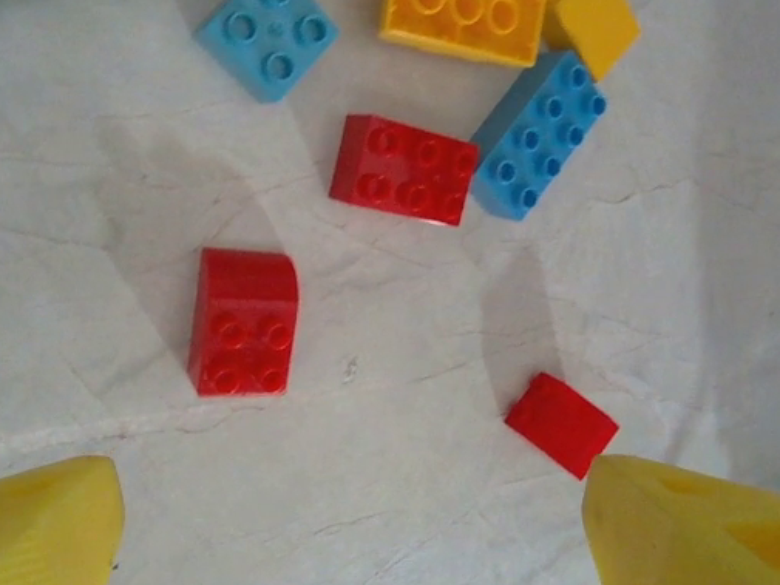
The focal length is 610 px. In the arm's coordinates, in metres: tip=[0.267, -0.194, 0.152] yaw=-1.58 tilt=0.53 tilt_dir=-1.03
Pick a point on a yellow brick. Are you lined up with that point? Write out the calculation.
Yellow brick: pixel (454, 2)
Going straight down, the gripper lands at: (175, 296)
Offset right in the image ≈ 0.097 m
Offset up in the image ≈ 0.101 m
Image right, in the arm's axes = (cos(yaw), sin(yaw)) = (cos(-1.58), sin(-1.58)) = (-0.009, -1.000)
Image up, in the arm's axes = (-sin(yaw), cos(yaw)) = (1.000, -0.009)
Move = offset right · image right + offset up · image up = 0.097 · (-0.009, -1.000) + 0.101 · (1.000, -0.009) = (0.100, -0.098) m
New position = tip + move = (0.267, -0.194) + (0.100, -0.098) = (0.367, -0.292) m
Distance to move = √(0.100² + (-0.098)²) = 0.140 m
Lined up (within 0.02 m)? 0.140 ≥ 0.02, so no
